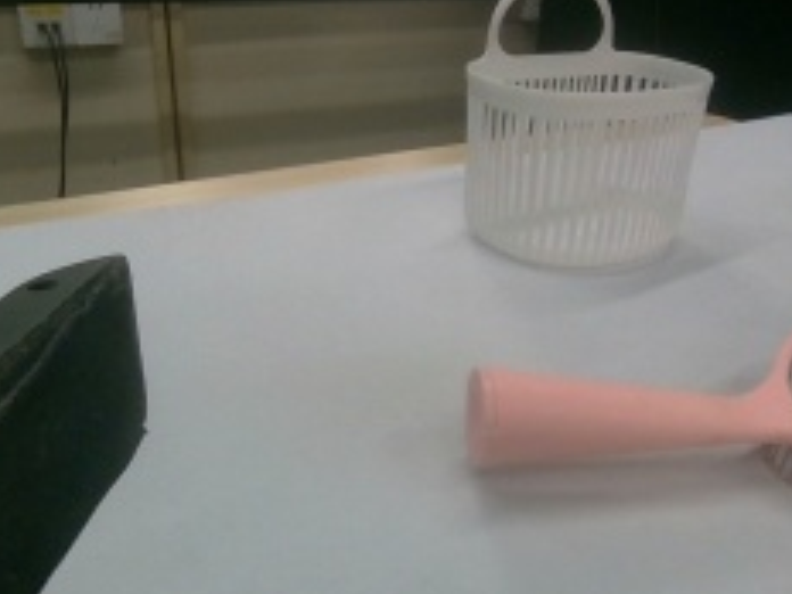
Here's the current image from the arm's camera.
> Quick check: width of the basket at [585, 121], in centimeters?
approx. 11.6 centimeters
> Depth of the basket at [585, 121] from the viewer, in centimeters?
approx. 34.1 centimeters
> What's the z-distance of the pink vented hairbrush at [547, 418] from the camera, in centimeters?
approx. 22.3 centimeters
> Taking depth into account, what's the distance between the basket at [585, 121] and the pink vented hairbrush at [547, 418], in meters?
approx. 0.165 meters
